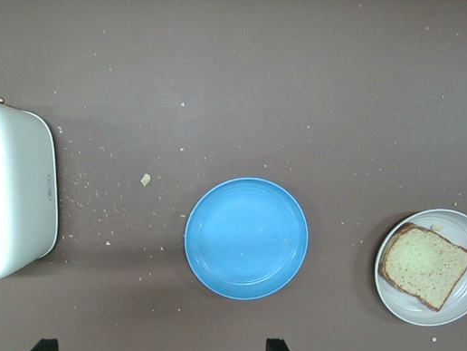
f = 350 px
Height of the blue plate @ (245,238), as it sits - 1.7 cm
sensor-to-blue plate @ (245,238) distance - 57.9 cm
